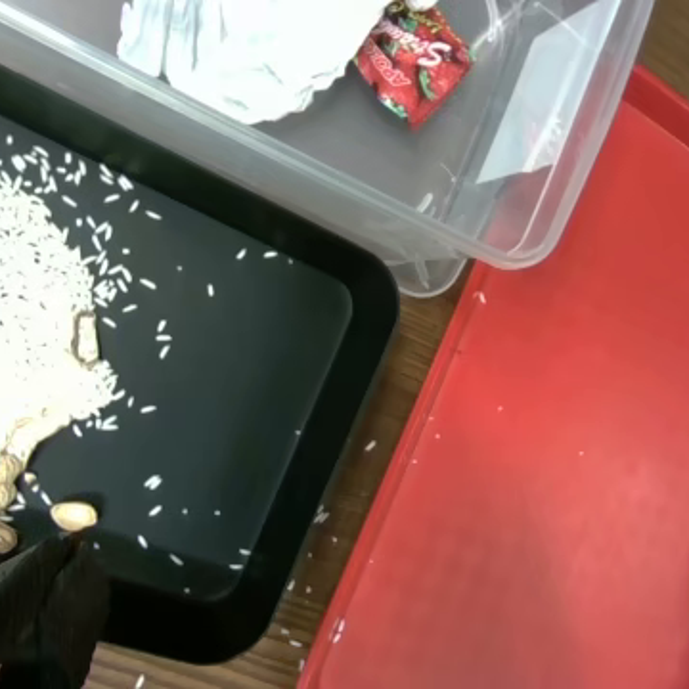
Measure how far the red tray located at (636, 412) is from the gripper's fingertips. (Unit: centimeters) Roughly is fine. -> 31 cm
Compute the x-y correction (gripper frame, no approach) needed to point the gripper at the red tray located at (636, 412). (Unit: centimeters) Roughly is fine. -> 14 cm right, 13 cm down
